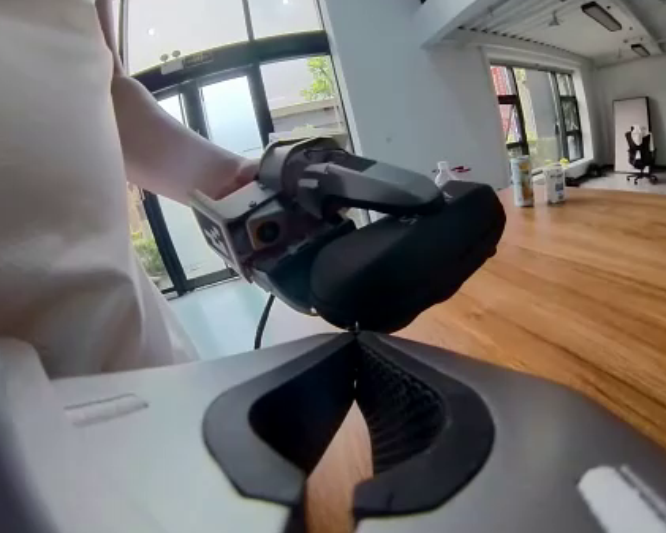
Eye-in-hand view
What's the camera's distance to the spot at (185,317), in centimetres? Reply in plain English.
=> The spot at (185,317) lies at roughly 242.1 centimetres from the camera.
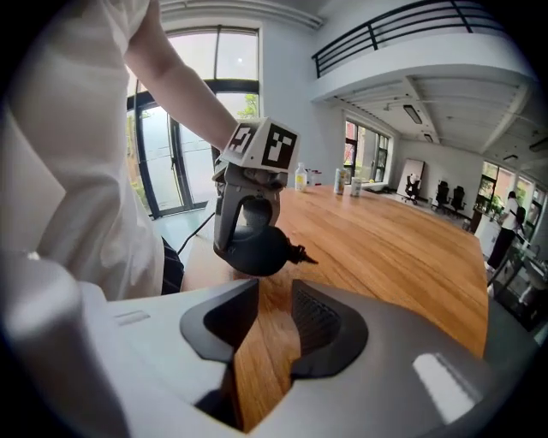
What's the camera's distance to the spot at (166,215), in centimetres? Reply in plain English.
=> The spot at (166,215) lies at roughly 245.4 centimetres from the camera.
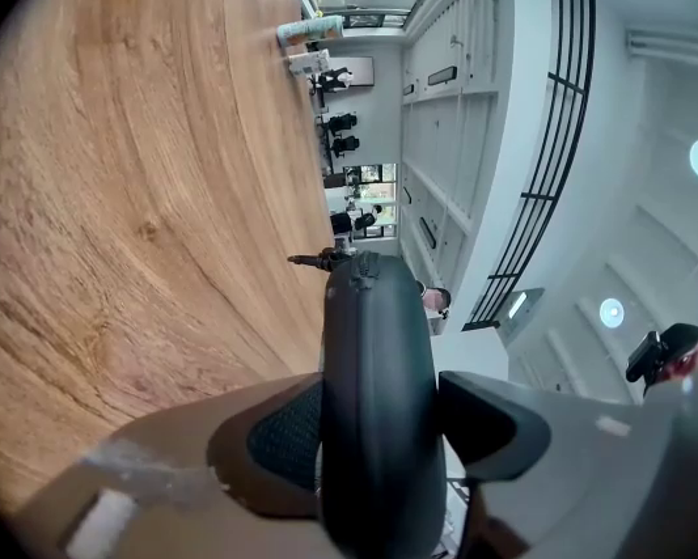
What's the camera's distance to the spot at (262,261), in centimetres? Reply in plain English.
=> The spot at (262,261) lies at roughly 30.3 centimetres from the camera.
